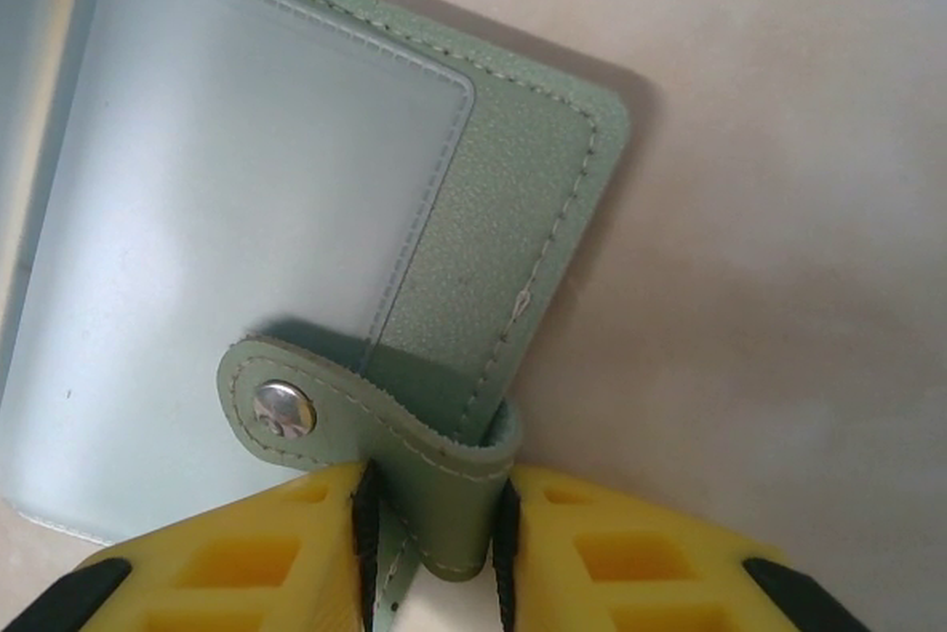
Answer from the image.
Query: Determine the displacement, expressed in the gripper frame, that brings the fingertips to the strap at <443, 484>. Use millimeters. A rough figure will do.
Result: right 0 millimetres, up 10 millimetres, back 8 millimetres
